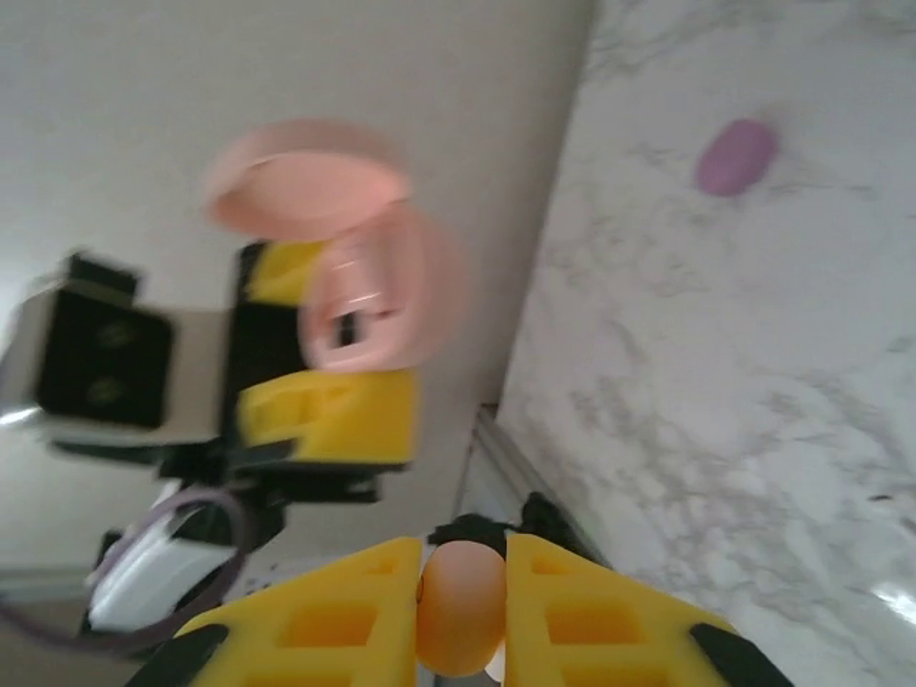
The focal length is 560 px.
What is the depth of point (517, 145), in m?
0.738
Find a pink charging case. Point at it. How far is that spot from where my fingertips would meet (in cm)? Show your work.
Where the fingertips would meet: pixel (466, 556), depth ≈ 9.4 cm
Pink charging case: pixel (304, 179), depth ≈ 13.7 cm
Ahead = object depth - fingertip depth = 13.7 - 9.4 = 4.3 cm
Right of the fingertips ≈ -3.9 cm
Down from the fingertips ≈ -7.6 cm
Total distance = √(ahead² + right² + down²) = √(4.3² + (-3.9)² + (-7.6)²) = 9.6 cm
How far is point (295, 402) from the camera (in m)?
0.165
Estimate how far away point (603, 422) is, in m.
0.561
